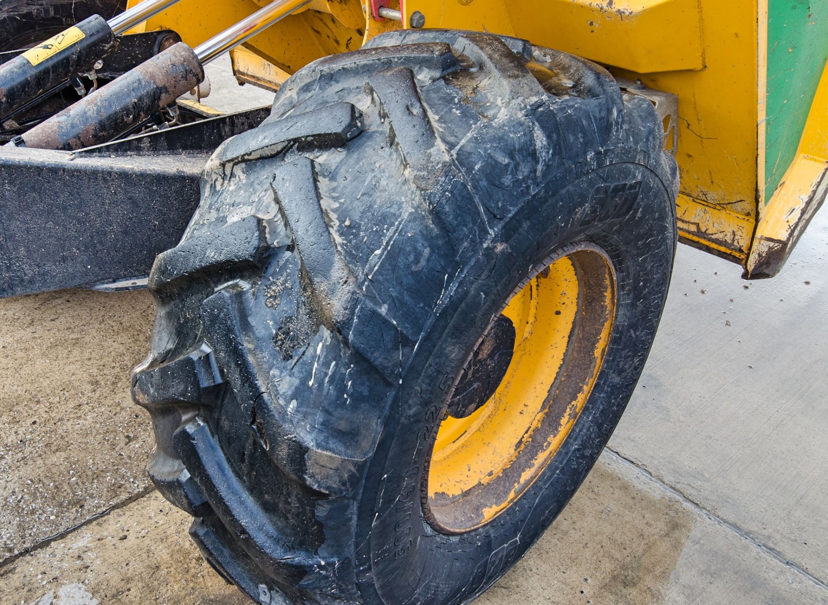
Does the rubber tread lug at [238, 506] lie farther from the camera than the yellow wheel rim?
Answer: no
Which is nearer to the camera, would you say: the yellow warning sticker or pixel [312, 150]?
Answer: pixel [312, 150]
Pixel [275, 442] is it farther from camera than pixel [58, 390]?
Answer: no
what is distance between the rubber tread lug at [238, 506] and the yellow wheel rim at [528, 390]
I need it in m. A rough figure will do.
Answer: ~0.7 m
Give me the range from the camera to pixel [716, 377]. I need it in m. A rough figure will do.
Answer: ~2.6 m
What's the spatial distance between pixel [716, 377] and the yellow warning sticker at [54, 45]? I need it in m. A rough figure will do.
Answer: ~1.7 m
